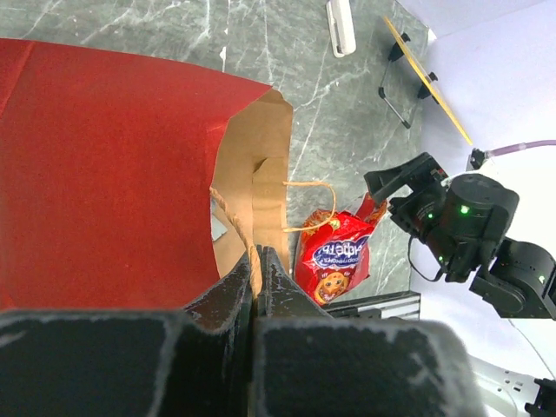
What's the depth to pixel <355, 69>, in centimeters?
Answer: Pixel <355, 69> sits about 72.0 cm away.
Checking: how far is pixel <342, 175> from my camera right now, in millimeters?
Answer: Roughly 710 mm from the viewpoint.
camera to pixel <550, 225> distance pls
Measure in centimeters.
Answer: The camera is 71.2 cm from pixel <550, 225>.
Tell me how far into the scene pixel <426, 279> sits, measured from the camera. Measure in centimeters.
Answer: I'd estimate 92.3 cm.
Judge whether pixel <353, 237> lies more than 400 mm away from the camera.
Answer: yes
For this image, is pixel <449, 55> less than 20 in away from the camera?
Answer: no
